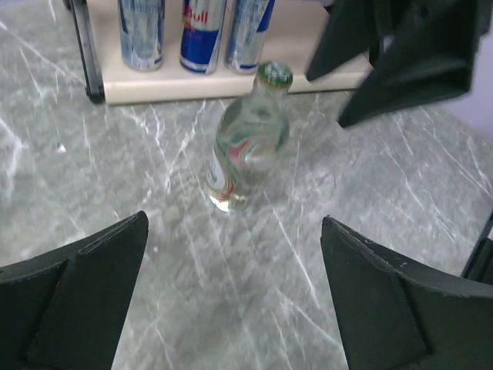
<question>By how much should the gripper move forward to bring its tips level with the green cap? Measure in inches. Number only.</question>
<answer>4.7</answer>
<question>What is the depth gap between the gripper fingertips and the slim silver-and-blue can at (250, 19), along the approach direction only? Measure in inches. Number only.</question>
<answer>12.7</answer>
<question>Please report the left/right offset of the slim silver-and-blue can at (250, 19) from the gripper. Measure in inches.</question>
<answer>right by 0.3</answer>
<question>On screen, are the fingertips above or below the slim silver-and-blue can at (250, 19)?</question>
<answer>below</answer>
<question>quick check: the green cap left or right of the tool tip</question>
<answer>right</answer>
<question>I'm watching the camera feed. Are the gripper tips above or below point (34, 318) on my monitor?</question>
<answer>above</answer>
